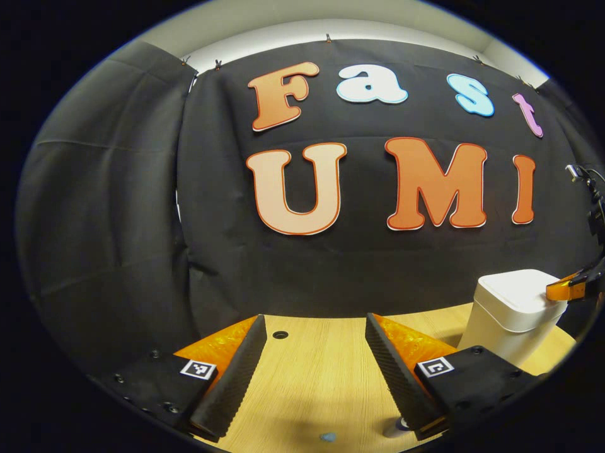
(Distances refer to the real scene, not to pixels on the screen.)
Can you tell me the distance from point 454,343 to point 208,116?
1.221 metres

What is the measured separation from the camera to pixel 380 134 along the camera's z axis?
1.693 feet

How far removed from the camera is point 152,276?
47.8 cm

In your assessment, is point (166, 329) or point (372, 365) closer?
point (372, 365)

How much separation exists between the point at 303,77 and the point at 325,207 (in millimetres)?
554

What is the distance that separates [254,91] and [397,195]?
2.183ft

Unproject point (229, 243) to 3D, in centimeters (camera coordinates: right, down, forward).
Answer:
(-24.1, 6.4, 63.0)

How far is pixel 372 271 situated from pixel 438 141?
530 mm

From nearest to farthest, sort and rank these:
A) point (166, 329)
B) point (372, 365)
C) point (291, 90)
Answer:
point (372, 365)
point (166, 329)
point (291, 90)

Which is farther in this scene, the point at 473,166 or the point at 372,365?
the point at 473,166

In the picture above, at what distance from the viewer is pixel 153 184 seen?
0.519 m

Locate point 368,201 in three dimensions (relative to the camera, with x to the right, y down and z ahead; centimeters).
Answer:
(19.1, -8.4, 55.4)

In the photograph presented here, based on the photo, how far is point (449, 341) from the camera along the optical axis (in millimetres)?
399

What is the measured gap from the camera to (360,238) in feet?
1.899

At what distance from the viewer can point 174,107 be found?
1.842 ft

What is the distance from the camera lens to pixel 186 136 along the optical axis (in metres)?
0.590

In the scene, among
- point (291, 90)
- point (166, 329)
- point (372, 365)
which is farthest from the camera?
point (291, 90)

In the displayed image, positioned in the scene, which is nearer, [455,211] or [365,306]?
[455,211]

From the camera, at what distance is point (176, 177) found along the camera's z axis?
1.991 ft

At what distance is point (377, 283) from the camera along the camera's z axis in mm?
597

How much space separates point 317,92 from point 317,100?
0.145 ft

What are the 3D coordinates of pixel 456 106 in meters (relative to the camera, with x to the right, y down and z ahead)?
(0.546, -0.505, 0.436)

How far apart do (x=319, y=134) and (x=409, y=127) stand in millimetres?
291
